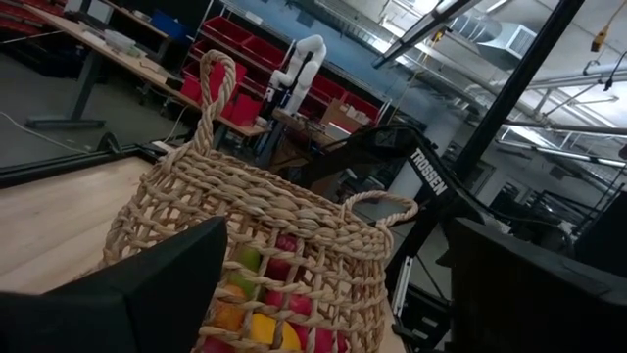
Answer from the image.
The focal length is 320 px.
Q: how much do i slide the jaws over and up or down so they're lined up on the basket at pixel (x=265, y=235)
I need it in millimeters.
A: 50 millimeters to the left, 71 millimeters down
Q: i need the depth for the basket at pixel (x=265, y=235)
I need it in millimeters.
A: around 249 millimeters
